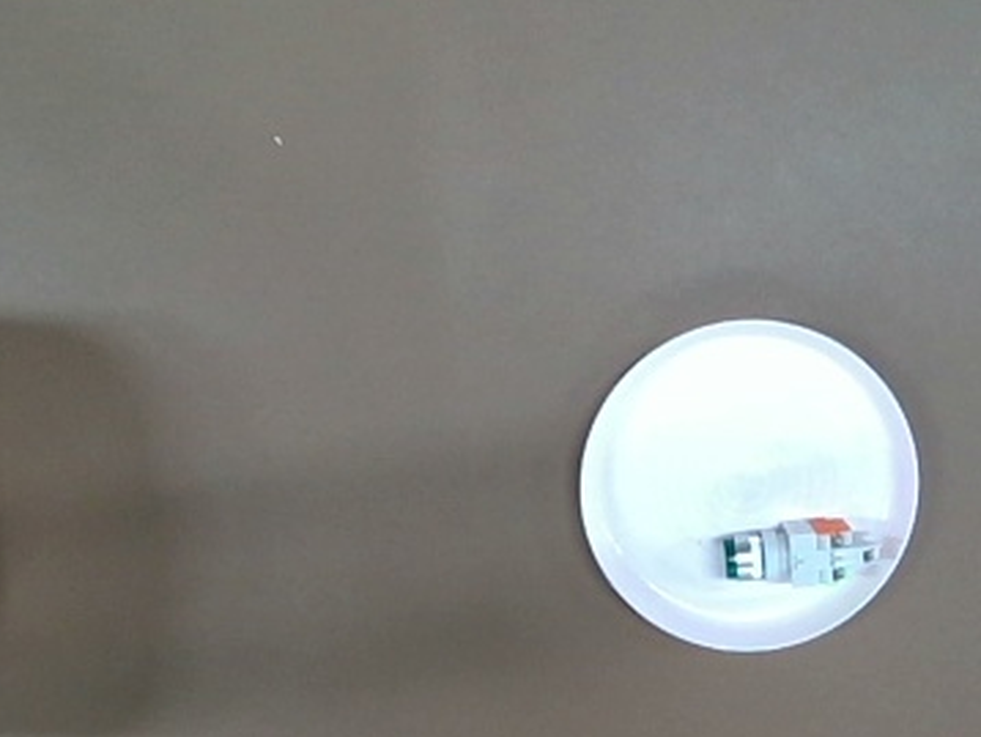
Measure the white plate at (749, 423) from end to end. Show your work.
Physical size: about 18.5 cm
Edge pixels: (582, 486), (916, 486)
Size in pixels = 916 - 582 = 334 px
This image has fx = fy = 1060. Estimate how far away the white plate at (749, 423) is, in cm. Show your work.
Distance from the camera = focal length * physical size / size in pixels = 1060 * 18.5 / 334 = 58.7 cm
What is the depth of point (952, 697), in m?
0.616
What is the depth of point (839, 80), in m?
0.562
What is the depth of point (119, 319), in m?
0.604
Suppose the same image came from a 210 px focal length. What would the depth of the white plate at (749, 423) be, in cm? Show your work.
Distance from the camera = focal length * physical size / size in pixels = 210 * 18.5 / 334 = 11.6 cm
